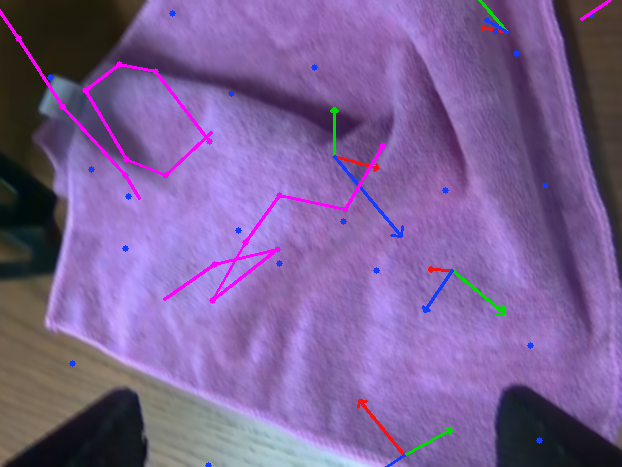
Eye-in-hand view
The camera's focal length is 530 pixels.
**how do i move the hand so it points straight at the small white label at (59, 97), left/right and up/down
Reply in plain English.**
Aiming the tool tip at the small white label at (59, 97) without moving forward requires 0.130 metres to the left and 0.022 metres up.

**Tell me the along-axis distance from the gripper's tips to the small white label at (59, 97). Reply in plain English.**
Depth-wise, along the approach, the small white label at (59, 97) lies in front of the fingers by 0.199 metres.

